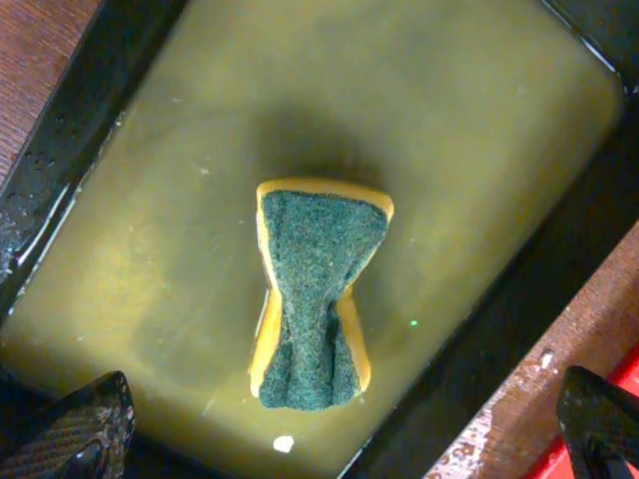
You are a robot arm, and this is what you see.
Question: Range to pixel column 51, row 371 in centimeters? Use a full sentence.
Answer: Looking through the camera, pixel column 51, row 371 is about 19.7 cm away.

Question: What's the z-distance of pixel column 52, row 157 from the camera in centimeters? Use a full sentence.
Answer: In camera coordinates, pixel column 52, row 157 has a depth of 15.4 cm.

Question: Less than 40 cm from the camera: is that where pixel column 357, row 19 is? (yes/no)
Answer: yes

Question: How far does the camera sit from pixel column 425, row 205 in centimeters? Use a full sentence.
Answer: The z-distance from the camera to pixel column 425, row 205 is 18.9 cm.

Question: Can you tell how far pixel column 413, row 237 is from the camera in centimeters? Tell me briefly.
Answer: The scene depth at pixel column 413, row 237 is 19.2 cm.

Question: Work out how far pixel column 551, row 265 is from the camera's viewpoint. (in centimeters) Use a full sentence.
Answer: The photo places pixel column 551, row 265 at a depth of 17.3 cm.

Question: Give me the depth of pixel column 605, row 194. (in centimeters) Use a full sentence.
Answer: Pixel column 605, row 194 has a depth from the camera of 16.7 cm.

Question: What is the Euclidean distance between pixel column 413, row 237 and pixel column 357, row 19 in centimeters? Use a full sentence.
Answer: distance from pixel column 413, row 237 to pixel column 357, row 19 is roughly 9.3 cm

